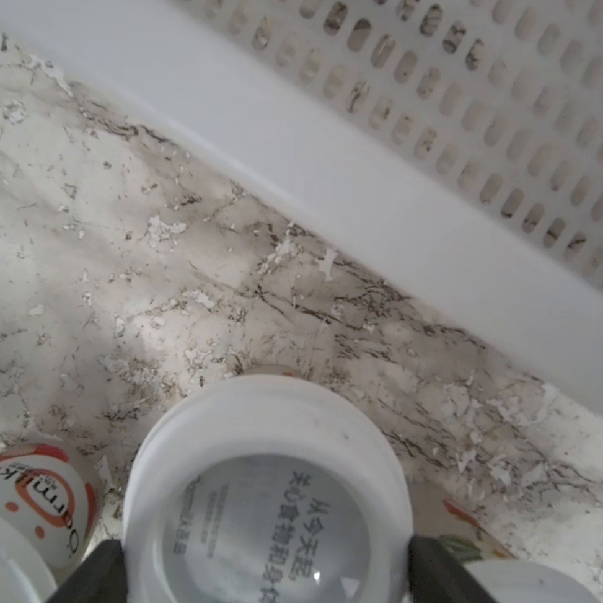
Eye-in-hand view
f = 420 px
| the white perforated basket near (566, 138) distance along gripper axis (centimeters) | 10.1 |
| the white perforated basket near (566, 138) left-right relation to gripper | right |
